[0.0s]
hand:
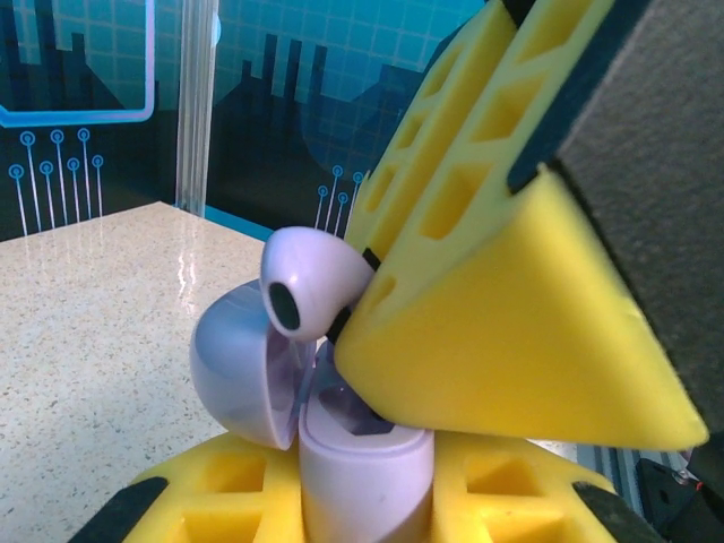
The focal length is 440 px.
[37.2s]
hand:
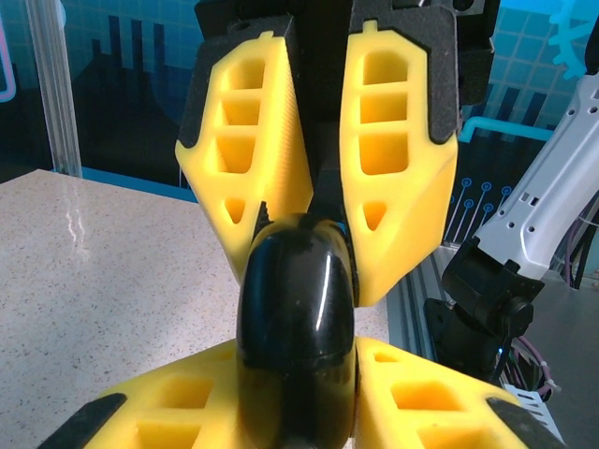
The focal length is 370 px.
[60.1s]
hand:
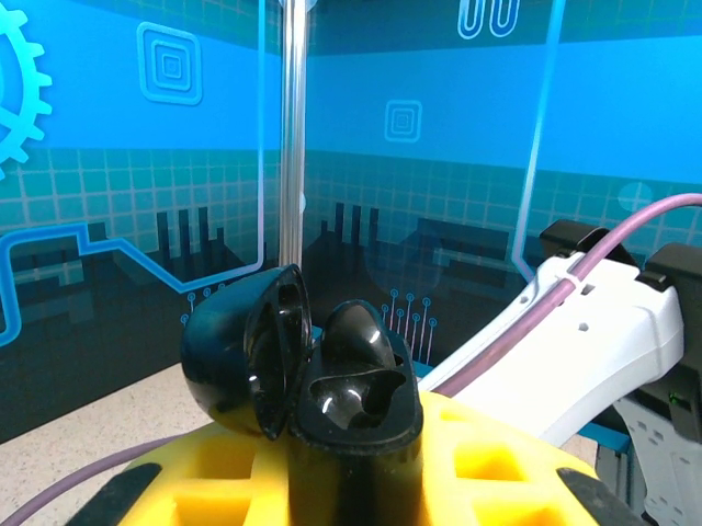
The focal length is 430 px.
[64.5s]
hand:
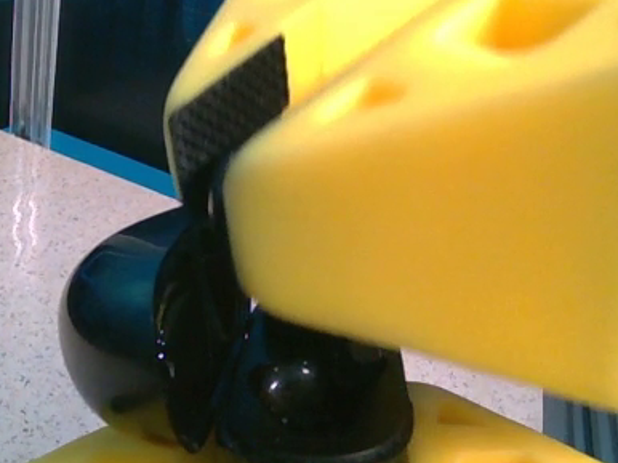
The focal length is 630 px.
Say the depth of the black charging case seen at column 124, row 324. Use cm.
About 6.0 cm from the camera.

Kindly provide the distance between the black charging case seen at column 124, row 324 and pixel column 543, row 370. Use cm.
3.8 cm

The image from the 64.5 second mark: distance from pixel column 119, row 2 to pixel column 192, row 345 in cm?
I get 75.5 cm.

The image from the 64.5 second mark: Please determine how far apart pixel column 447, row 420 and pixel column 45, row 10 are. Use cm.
Looks like 80.5 cm.

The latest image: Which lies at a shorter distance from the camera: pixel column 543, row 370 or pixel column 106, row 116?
That's pixel column 543, row 370.

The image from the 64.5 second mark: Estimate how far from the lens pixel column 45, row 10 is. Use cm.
Close to 74.4 cm.

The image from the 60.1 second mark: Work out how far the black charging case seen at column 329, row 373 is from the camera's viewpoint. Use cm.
Around 7.5 cm.

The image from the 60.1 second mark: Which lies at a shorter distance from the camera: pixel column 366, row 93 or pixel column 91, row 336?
Pretty sure it's pixel column 91, row 336.

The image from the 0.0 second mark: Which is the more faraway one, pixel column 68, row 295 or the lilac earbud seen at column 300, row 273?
Pixel column 68, row 295 is deeper.

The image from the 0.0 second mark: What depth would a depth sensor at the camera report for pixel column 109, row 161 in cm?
Close to 64.9 cm.

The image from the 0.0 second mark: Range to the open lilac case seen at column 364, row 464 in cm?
Estimated at 6.0 cm.

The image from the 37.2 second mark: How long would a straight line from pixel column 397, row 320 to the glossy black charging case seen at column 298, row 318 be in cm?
Approximately 48.2 cm.

